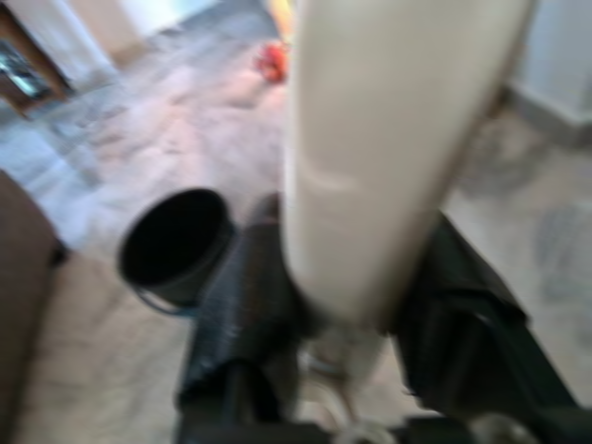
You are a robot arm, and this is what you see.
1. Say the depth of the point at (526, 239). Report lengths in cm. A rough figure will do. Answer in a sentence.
The scene depth at the point at (526, 239) is 87 centimeters.
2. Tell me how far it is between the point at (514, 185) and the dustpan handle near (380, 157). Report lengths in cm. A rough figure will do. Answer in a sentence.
The point at (514, 185) and the dustpan handle near (380, 157) are 102 centimeters apart.
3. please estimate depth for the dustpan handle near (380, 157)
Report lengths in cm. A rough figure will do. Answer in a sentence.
In camera coordinates, the dustpan handle near (380, 157) has a depth of 9 centimeters.
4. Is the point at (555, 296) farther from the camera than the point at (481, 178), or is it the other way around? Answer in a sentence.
Between the point at (555, 296) and the point at (481, 178), the more distant from the lens is the point at (481, 178).
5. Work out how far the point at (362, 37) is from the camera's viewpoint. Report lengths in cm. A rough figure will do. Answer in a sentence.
The camera is separated from the point at (362, 37) by 7 centimeters.
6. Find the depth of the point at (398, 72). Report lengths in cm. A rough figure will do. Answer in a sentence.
The depth of the point at (398, 72) is 8 centimeters.
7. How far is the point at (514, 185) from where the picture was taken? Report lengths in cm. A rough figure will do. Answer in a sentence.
The camera sees the point at (514, 185) at a depth of 95 centimeters.
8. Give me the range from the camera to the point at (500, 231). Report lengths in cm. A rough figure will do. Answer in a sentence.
The point at (500, 231) sits 90 centimeters from the camera.
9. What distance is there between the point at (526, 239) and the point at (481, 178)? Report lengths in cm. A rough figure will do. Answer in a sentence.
The point at (526, 239) and the point at (481, 178) are 20 centimeters apart.
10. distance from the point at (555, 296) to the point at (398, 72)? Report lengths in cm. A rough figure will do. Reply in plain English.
Straight-line distance, the point at (555, 296) to the point at (398, 72): 93 centimeters.
